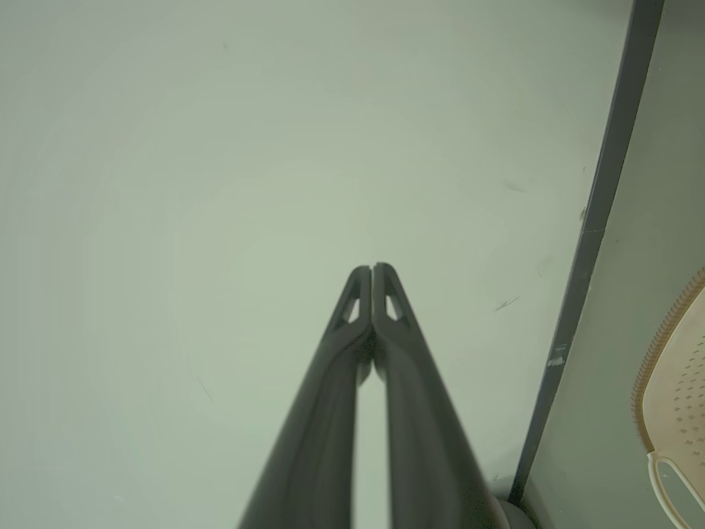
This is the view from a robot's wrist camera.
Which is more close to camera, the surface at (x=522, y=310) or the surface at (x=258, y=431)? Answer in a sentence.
The surface at (x=522, y=310) is closest.
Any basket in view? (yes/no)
yes
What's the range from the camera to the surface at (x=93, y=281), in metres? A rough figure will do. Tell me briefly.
Around 0.57m.
